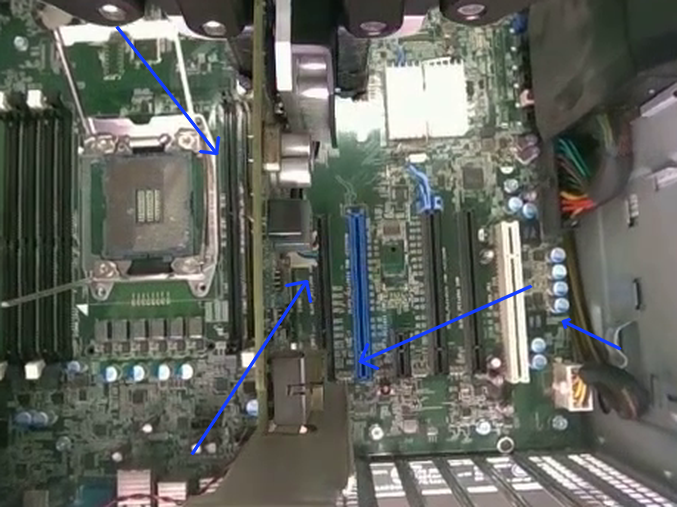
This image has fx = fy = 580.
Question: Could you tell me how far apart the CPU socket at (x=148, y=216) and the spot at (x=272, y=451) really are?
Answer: Best guess: 0.238 meters.

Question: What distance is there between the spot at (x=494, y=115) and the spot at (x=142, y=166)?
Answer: About 0.201 meters apart.

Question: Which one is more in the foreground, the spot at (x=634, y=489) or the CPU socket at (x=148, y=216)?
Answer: The spot at (x=634, y=489) is closest.

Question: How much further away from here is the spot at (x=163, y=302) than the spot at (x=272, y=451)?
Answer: Close to 0.208 meters.

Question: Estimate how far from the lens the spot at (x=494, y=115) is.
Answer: Roughly 0.329 meters.

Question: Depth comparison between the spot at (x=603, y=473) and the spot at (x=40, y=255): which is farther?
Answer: the spot at (x=40, y=255)

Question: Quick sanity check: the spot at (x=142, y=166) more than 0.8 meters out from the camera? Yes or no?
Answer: No

